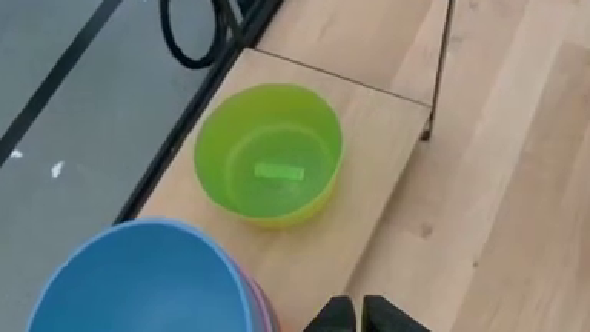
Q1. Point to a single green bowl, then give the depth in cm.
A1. (269, 151), 44 centimeters

